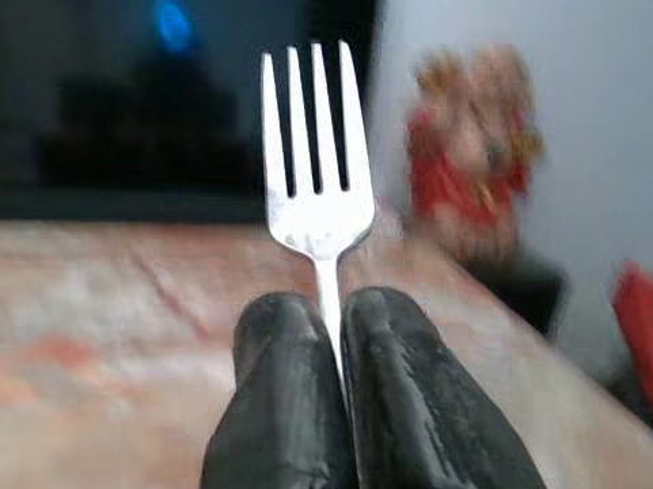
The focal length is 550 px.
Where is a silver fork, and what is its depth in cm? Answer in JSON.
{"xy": [319, 224], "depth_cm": 11.5}
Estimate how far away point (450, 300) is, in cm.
56.1
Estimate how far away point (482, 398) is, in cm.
6.9
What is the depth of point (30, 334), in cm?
45.4
